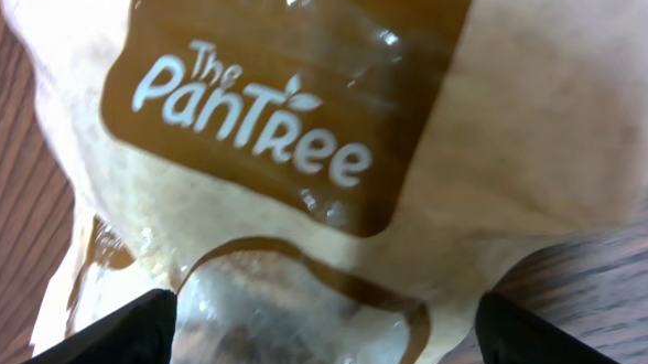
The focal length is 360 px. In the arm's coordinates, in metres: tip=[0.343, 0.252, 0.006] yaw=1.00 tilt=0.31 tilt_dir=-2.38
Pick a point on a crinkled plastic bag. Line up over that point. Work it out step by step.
Crinkled plastic bag: pixel (333, 141)
Where the gripper would land: (327, 310)
Offset right in the image ≈ 0.001 m
Offset up in the image ≈ 0.045 m
Image right, in the arm's axes = (cos(yaw), sin(yaw)) = (cos(1.00), sin(1.00)) = (0.540, 0.841)
Image up, in the arm's axes = (-sin(yaw), cos(yaw)) = (-0.841, 0.540)
Move = offset right * image right + offset up * image up = 0.001 * (0.540, 0.841) + 0.045 * (-0.841, 0.540) = (-0.037, 0.025) m
Target = tip + move = (0.343, 0.252) + (-0.037, 0.025) = (0.306, 0.277) m
Distance to move = sqrt((-0.037)^2 + 0.025^2) = 0.045 m
Lined up already (within 0.02 m)? 0.045 >= 0.02, so no
